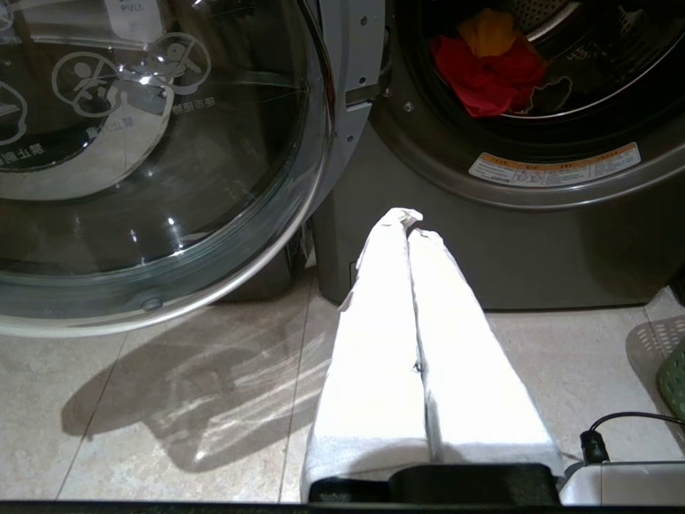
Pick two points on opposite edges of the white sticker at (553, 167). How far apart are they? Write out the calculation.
True size ≈ 23.5 cm
Endpoints: (469, 173), (640, 161)
Size in pixels = sqrt((640 - 469)^2 + (173 - 161)^2) = 171 px
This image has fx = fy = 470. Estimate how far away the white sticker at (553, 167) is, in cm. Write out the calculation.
Distance = focal length * true size / size in pixels = 470 * 23.5 / 171 = 64.6 cm
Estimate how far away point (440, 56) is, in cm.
69.3
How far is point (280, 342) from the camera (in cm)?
84.6
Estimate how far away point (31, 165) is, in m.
0.390
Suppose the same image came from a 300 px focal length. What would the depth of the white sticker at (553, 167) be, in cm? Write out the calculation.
Distance = focal length * true size / size in pixels = 300 * 23.5 / 171 = 41.2 cm
